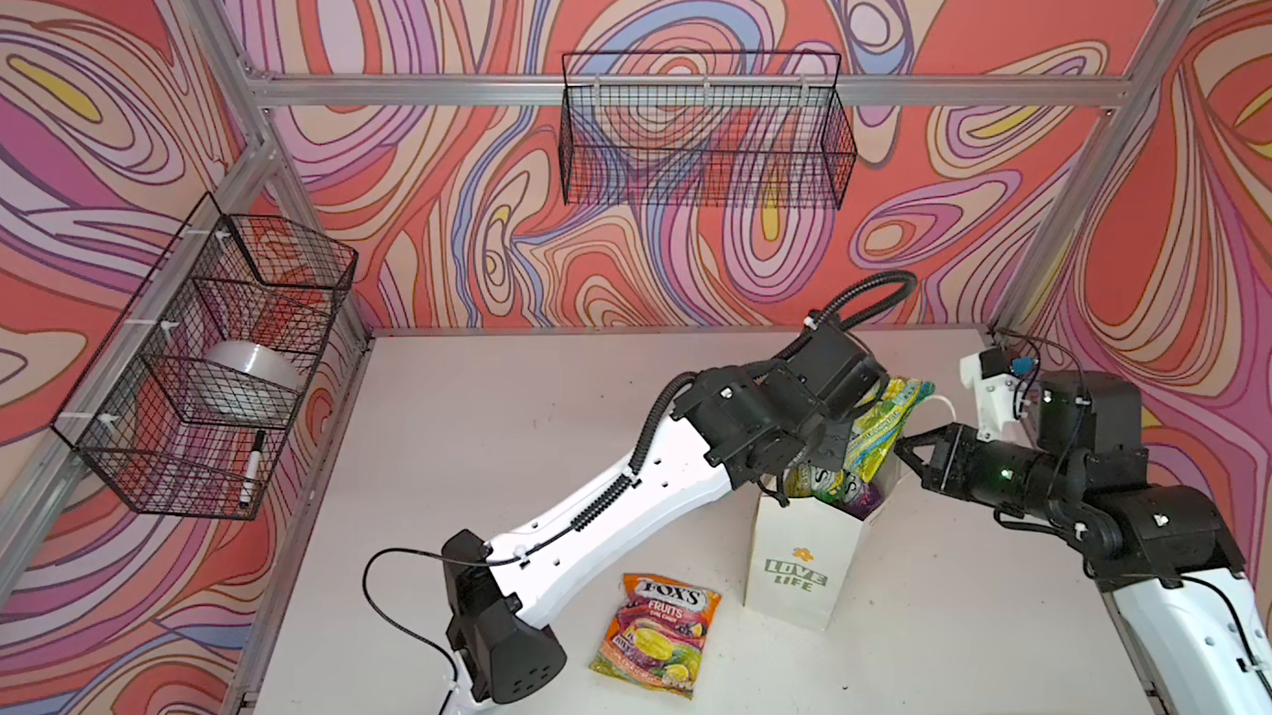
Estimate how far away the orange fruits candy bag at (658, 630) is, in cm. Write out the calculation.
Edge pixels: (610, 617), (705, 644)
Physical span ≈ 12.5 cm
Span in pixels = √((705 − 610)² + (644 − 617)²) = 99 px
Focal length ≈ 670 px
Distance from the camera = focal length × physical span / span in pixels = 670 × 12.5 / 99 = 84.6 cm
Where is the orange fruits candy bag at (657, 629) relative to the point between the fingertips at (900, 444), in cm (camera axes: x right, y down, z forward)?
-25.6, 24.4, 13.8
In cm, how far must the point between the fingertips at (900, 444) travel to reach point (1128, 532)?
26.4
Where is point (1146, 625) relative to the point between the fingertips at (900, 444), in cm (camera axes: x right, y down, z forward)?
7.3, 10.4, -25.5
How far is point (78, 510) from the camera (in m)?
0.657
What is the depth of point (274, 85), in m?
0.901
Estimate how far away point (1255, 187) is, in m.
0.751
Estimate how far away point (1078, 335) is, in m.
1.074
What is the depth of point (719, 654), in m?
0.861
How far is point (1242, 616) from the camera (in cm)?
42.9
